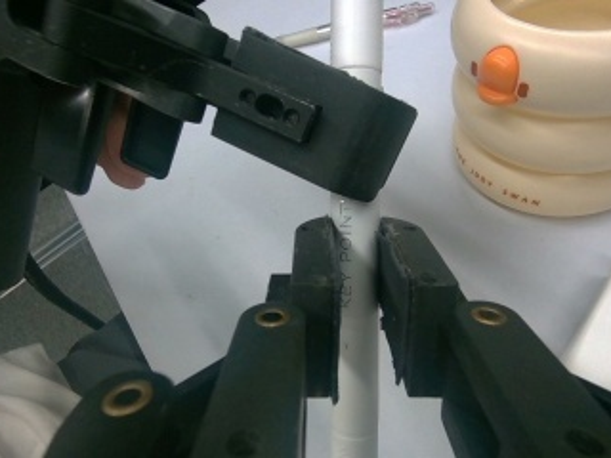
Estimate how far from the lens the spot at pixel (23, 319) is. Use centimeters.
107.6 centimeters
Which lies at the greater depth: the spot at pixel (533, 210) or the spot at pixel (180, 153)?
the spot at pixel (180, 153)
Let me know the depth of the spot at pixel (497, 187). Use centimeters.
19.9 centimeters
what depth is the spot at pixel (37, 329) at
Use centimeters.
104.3 centimeters
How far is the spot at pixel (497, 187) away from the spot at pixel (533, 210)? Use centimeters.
2.0 centimeters
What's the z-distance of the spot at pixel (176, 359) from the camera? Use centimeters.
22.5 centimeters
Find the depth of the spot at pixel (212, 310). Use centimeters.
23.6 centimeters
